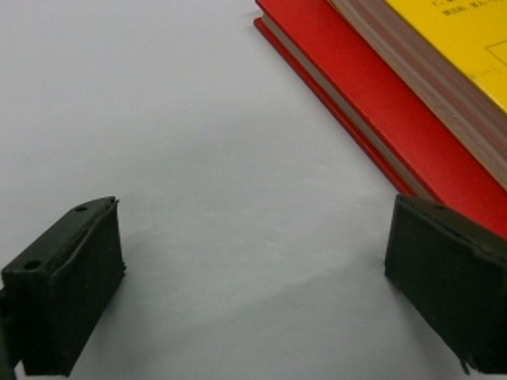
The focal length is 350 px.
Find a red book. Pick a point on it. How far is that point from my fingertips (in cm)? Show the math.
Where the fingertips would meet: pixel (256, 213), depth ≈ 11.4 cm
Red book: pixel (433, 170), depth ≈ 10.4 cm
Forward = object depth - fingertip depth = 10.4 - 11.4 = -1.0 cm
Right of the fingertips ≈ 5.3 cm
Down from the fingertips ≈ -1.4 cm
Distance = √(forward² + right² + down²) = √((-1.0)² + 5.3² + (-1.4)²) = 5.6 cm
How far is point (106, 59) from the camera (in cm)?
14.8
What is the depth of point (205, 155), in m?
0.12
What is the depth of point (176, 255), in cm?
10.4
